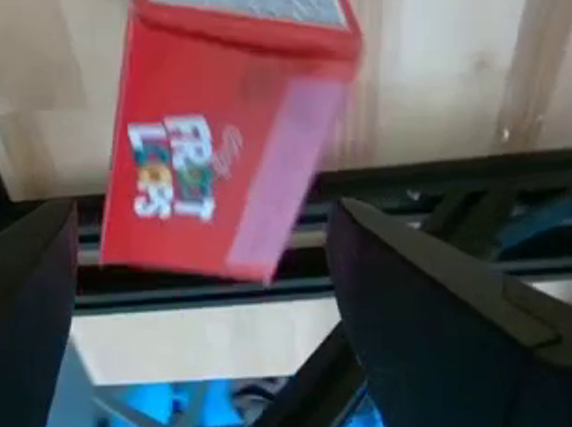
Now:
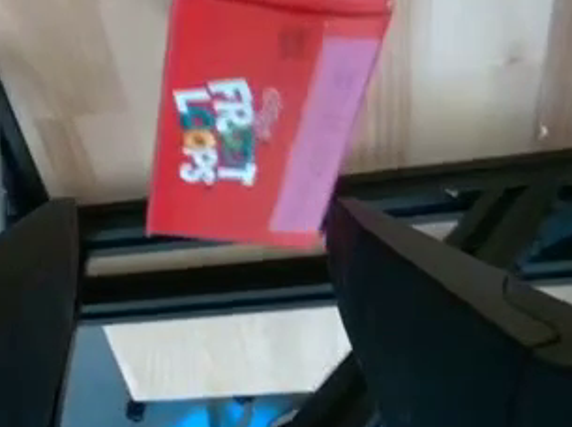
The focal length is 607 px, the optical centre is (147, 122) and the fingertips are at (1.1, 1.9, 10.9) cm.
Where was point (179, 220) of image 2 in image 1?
[132, 250]
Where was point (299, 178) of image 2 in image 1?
[259, 214]
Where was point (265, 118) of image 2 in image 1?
[224, 156]
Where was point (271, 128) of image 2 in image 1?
[230, 166]
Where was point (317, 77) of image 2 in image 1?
[280, 118]
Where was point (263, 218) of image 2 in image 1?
[221, 251]
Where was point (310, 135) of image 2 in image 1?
[271, 173]
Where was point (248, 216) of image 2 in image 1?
[205, 249]
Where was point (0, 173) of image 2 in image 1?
out of view
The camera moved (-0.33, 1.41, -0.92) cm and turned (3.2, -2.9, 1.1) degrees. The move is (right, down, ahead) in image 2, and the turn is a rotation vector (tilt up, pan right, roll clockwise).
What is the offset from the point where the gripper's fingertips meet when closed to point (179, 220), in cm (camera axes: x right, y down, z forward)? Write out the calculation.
Same point in image 1: (132, 250)
Lens distortion: small
With the camera's turn undone = (132, 250) rotated by (-3.2, 2.9, -1.1) degrees = (166, 286)
Disparity in y = 286 - 220 = 66 px
Pixels from centre = 286 - 122 = 164 px
Depth = (focal length · move down - pixels from centre · move ahead) / disparity = (607 · 1.41 - 164 · (-0.92)) / 66 = (855.87 - (-150.88)) / 66 = 1006.75 / 66 = 15.3 cm
Right of the camera = (x - centre x) · depth / focal length = (179 - 147) · 15.3 / 607 = 0.8 cm
Down from the camera = (y - centre y) · depth / focal length = (220 - 122) · 15.3 / 607 = 2.5 cm
From the fingertips = (right, down, depth) - fingertips = (0.8, 2.5, 15.3) - (1.1, 1.9, 10.9) = (-0.3, 0.6, 4.4) cm
Would the fingertips close on that exact spot? no
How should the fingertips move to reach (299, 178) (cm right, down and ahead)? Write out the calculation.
Same point in image 1: (259, 214)
Lens distortion: small
With the camera's turn undone = (259, 214) rotated by (-3.2, 2.9, -1.1) degrees = (295, 248)
Disparity in y = 248 - 178 = 70 px
Pixels from centre = 248 - 122 = 126 px
Depth = (focal length · move down - pixels from centre · move ahead) / disparity = (607 · 1.41 - 126 · (-0.92)) / 70 = (855.87 - (-115.92)) / 70 = 971.79 / 70 = 13.9 cm
Right of the camera = (x - centre x) · depth / focal length = (299 - 147) · 13.9 / 607 = 3.5 cm
Down from the camera = (y - centre y) · depth / focal length = (178 - 122) · 13.9 / 607 = 1.3 cm
From the fingertips = (right, down, depth) - fingertips = (3.5, 1.3, 13.9) - (1.1, 1.9, 10.9) = (2.4, -0.6, 3.0) cm
Would the fingertips close on that exact spot? no
